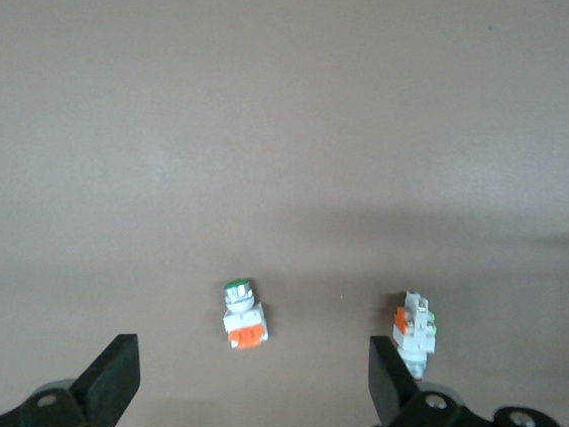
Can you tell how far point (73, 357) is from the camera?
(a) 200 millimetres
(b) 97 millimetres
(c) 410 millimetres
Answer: c
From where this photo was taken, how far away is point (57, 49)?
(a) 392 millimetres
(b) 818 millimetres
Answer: a
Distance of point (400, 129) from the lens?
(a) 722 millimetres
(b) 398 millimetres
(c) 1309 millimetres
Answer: b
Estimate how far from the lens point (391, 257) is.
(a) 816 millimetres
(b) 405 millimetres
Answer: b
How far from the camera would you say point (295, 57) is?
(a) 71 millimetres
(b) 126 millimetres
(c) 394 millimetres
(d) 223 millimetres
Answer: c
